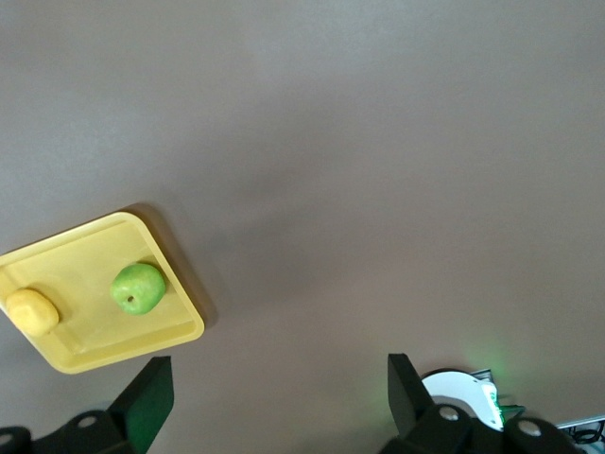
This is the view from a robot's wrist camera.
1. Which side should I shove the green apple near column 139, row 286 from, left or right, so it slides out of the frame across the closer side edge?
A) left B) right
B)
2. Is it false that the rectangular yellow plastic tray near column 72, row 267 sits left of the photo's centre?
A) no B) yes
A)
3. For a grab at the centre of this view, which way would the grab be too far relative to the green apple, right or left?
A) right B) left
A)
